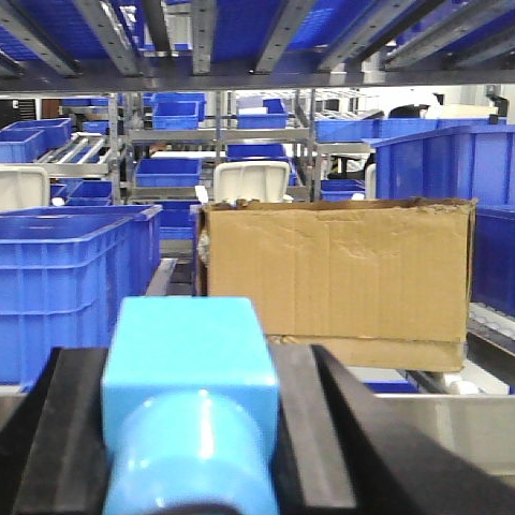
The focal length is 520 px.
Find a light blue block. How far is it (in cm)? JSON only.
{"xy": [191, 429], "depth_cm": 8.1}
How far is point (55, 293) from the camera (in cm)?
52.8
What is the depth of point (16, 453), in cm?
8.5
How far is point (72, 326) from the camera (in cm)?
53.7
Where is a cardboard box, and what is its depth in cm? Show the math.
Position in the image: (335, 275)
Opposite edges: (205, 273), (469, 288)
Size in the image = √((469 - 205)² + (288 - 273)²) = 264 px
Actual size ≈ 28.8 cm
Depth = focal length × actual size / size in the image = 520 × 28.8 / 264 = 56.7 cm
